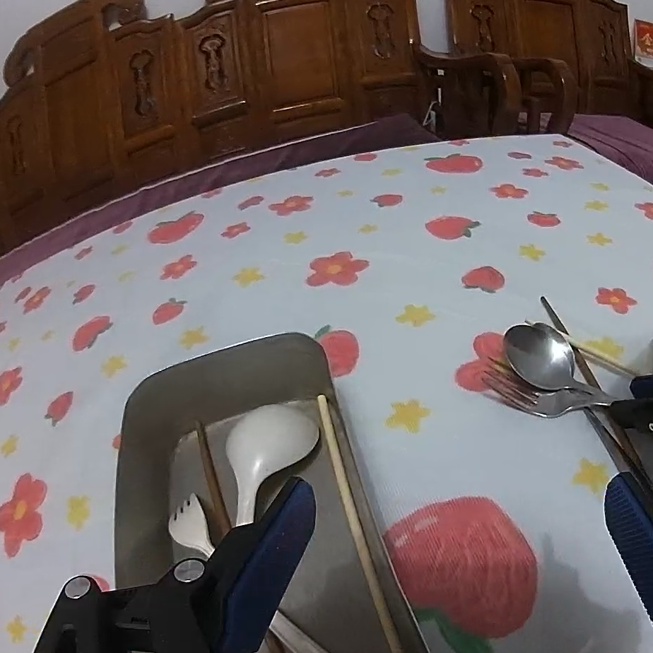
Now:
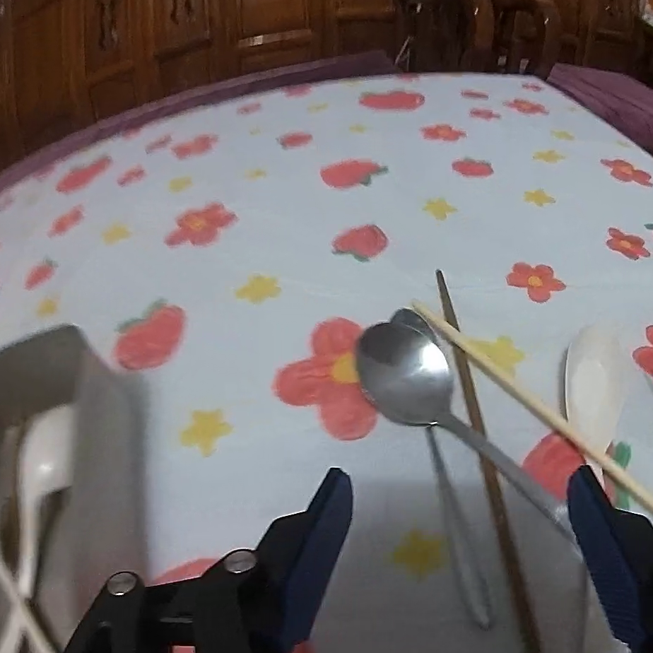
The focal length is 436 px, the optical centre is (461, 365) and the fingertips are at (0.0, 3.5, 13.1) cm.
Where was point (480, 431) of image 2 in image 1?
[607, 397]
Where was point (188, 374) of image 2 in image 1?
[375, 379]
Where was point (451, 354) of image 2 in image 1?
[571, 350]
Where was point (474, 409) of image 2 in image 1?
[599, 384]
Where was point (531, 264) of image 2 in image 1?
[609, 288]
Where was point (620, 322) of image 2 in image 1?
out of view
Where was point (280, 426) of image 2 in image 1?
[470, 406]
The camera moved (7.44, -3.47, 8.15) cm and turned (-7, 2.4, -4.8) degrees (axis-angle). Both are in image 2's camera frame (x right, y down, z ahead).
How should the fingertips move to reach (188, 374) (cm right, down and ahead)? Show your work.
In image 1: (375, 379)
Lens distortion: too large to triangulate
Depth by eye ≈ 19.1 cm
Right of the camera ≈ -14.0 cm
Down from the camera ≈ 0.5 cm
From the fingertips = (right, down, depth) - fingertips = (-14.0, 0.5, 19.1) - (0.0, 3.5, 13.1) = (-14.0, -3.0, 6.0) cm
Between the fingers? no
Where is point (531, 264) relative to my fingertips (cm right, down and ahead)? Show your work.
In image 1: (609, 288)
Lens distortion: too large to triangulate
Depth by eye ≈ 26.7 cm
Right of the camera ≈ 4.4 cm
Down from the camera ≈ -6.4 cm
From the fingertips = (right, down, depth) - fingertips = (4.4, -6.4, 26.7) - (0.0, 3.5, 13.1) = (4.4, -9.9, 13.6) cm
Between the fingers? no
